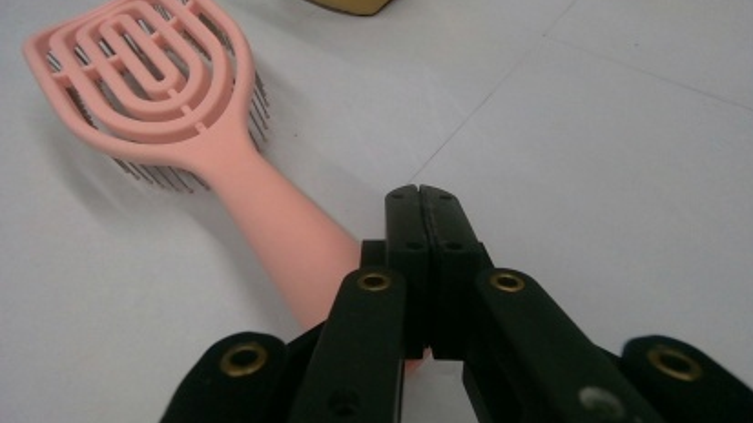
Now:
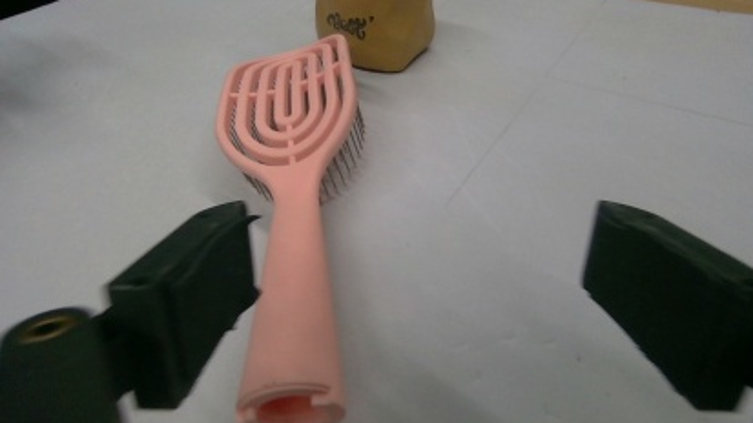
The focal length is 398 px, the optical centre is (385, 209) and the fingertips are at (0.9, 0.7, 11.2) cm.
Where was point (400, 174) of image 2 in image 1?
[349, 146]
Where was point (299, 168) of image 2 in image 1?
[217, 134]
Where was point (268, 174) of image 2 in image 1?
[176, 151]
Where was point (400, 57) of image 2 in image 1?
out of view
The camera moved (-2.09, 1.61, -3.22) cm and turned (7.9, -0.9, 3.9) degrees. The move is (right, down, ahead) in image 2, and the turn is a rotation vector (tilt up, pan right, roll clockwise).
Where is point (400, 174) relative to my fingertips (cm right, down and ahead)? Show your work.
Same point in image 1: (349, 146)
Lens distortion: small
With the camera's turn undone = (349, 146) rotated by (-7.9, 0.9, -3.9) degrees = (353, 204)
Disparity in x = 353 − 400 = -47 px
Pixels from centre = 353 − 385 = -32 px
Depth = (focal length × move right − pixels from centre × move ahead) ÷ disparity = (398 × (-2.09) − (-32) × (-3.22)) ÷ (-47) = (-831.82 − 103.04) ÷ (-47) = -934.86 ÷ (-47) = 19.9 cm
Right of the camera = (x − centre x) × depth ÷ focal length = (400 − 385) × 19.9 ÷ 398 = 0.8 cm
Down from the camera = (y − centre y) × depth ÷ focal length = (174 − 209) × 19.9 ÷ 398 = -1.8 cm
From the fingertips = (right, down, depth) − fingertips = (0.8, -1.8, 19.9) − (0.9, 0.7, 11.2) = (-0.1, -2.5, 8.7) cm
Would the fingertips close on that exact spot? no
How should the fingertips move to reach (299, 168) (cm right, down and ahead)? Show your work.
Same point in image 1: (217, 134)
Lens distortion: small
With the camera's turn undone = (217, 134) rotated by (-7.9, 0.9, -3.9) degrees = (224, 201)
Disparity in x = 224 − 299 = -75 px
Pixels from centre = 224 − 385 = -161 px
Depth = (focal length × move right − pixels from centre × move ahead) ÷ disparity = (398 × (-2.09) − (-161) × (-3.22)) ÷ (-75) = (-831.82 − 518.42) ÷ (-75) = -1350.24 ÷ (-75) = 18.0 cm
Right of the camera = (x − centre x) × depth ÷ focal length = (299 − 385) × 18.0 ÷ 398 = -3.9 cm
Down from the camera = (y − centre y) × depth ÷ focal length = (168 − 209) × 18.0 ÷ 398 = -1.9 cm
From the fingertips = (right, down, depth) − fingertips = (-3.9, -1.9, 18.0) − (0.9, 0.7, 11.2) = (-4.8, -2.6, 6.8) cm
Would the fingertips close on that exact spot? no
